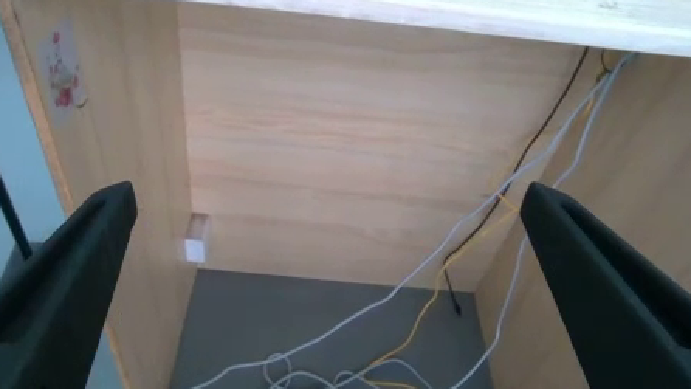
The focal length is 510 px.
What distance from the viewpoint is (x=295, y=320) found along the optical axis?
1282 mm

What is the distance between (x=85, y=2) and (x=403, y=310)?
1059 millimetres

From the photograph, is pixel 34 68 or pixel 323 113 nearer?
pixel 34 68

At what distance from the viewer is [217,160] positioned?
3.597 ft

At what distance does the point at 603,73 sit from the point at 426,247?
547mm

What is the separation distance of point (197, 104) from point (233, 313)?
21.39 inches

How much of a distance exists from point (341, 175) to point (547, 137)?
1.367 feet

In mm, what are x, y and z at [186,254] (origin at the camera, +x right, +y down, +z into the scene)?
(-365, 139, 1163)

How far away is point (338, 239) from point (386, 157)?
0.909 feet

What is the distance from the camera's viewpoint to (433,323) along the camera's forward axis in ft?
4.405

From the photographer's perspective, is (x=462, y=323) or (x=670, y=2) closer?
(x=670, y=2)

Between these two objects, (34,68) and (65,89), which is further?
(65,89)

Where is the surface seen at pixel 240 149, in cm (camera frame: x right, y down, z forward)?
(-21.9, -9.3, 107.8)

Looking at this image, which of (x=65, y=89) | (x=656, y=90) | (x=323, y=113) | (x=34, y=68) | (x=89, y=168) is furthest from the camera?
(x=323, y=113)

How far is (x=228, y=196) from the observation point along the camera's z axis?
3.833ft

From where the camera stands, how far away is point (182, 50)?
91.8 cm

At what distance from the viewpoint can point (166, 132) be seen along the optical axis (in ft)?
2.850

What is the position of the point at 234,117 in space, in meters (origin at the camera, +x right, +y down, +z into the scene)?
(-0.219, -0.152, 1.020)

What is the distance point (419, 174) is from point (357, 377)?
1.620 feet

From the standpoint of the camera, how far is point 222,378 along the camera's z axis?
1156mm

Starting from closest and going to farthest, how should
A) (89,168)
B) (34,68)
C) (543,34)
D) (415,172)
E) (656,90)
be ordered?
(543,34) → (34,68) → (89,168) → (656,90) → (415,172)

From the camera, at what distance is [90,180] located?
54.1 centimetres

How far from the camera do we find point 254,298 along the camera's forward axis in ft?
4.275
